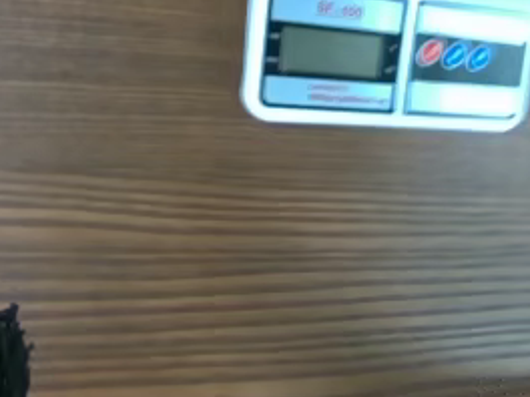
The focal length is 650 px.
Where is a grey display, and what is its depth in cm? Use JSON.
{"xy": [328, 53], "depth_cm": 29.5}
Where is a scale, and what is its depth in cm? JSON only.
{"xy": [390, 29], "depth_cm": 30.5}
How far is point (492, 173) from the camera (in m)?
0.361
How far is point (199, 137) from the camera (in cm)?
29.6
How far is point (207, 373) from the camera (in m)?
0.305
